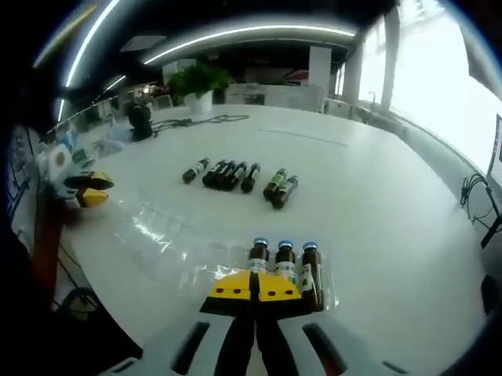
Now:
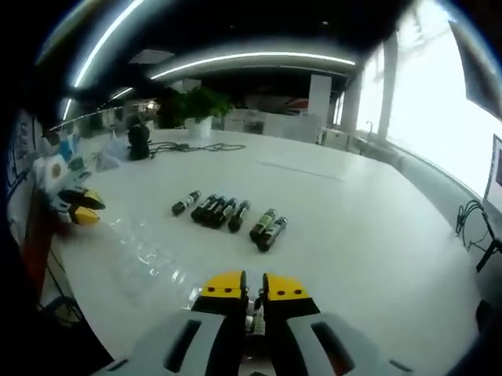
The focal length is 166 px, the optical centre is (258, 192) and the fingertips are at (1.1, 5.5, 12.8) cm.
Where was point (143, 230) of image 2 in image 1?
[154, 200]
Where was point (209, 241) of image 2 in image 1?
[223, 203]
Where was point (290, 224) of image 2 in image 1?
[301, 184]
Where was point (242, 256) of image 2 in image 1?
[257, 214]
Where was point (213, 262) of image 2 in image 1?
[229, 222]
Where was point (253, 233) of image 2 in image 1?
[267, 191]
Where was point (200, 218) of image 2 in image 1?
[212, 183]
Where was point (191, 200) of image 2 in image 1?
[201, 166]
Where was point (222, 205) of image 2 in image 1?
[233, 169]
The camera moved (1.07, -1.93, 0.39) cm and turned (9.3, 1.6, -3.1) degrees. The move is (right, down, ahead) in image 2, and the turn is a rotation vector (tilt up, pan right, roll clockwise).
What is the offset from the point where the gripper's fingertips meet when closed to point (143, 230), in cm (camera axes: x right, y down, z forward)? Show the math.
In image 1: (154, 200)
Lens distortion: too large to triangulate
Estimated depth ≈ 21.2 cm
Right of the camera ≈ -18.3 cm
Down from the camera ≈ 6.1 cm
Offset = (right, down, depth) - fingertips = (-18.3, 6.1, 21.2) - (1.1, 5.5, 12.8) = (-19.4, 0.6, 8.4) cm
Between the fingers? no
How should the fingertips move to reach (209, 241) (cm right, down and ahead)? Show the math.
In image 1: (223, 203)
Lens distortion: too large to triangulate
Estimated depth ≈ 21.7 cm
Right of the camera ≈ -6.8 cm
Down from the camera ≈ 6.8 cm
Offset = (right, down, depth) - fingertips = (-6.8, 6.8, 21.7) - (1.1, 5.5, 12.8) = (-7.9, 1.3, 8.9) cm
Between the fingers? no
